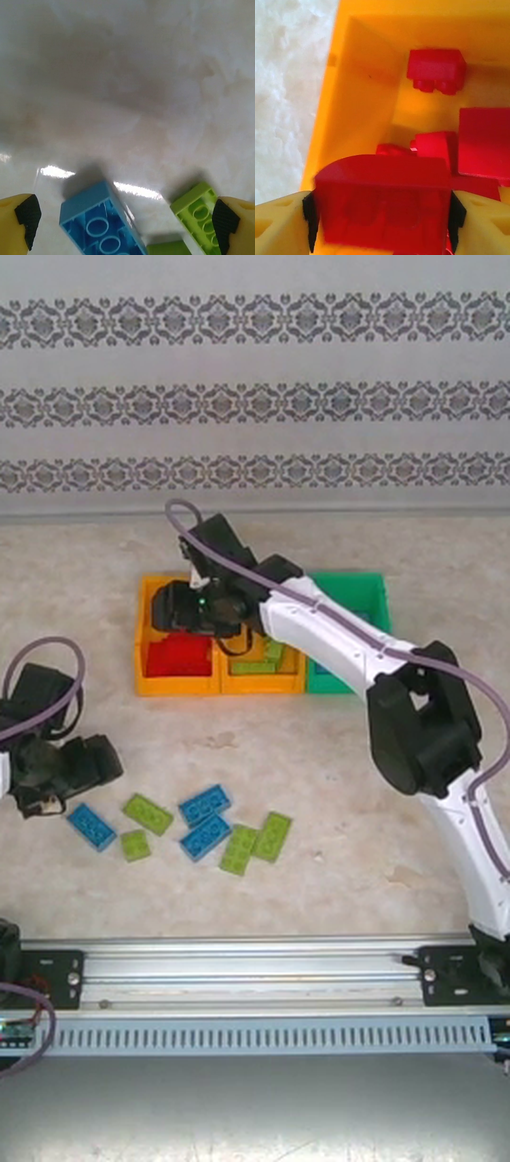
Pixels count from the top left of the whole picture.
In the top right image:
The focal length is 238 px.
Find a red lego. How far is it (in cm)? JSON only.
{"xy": [380, 183], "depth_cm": 8.1}
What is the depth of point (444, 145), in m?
0.140
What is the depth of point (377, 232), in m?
0.084
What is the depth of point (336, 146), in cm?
13.8
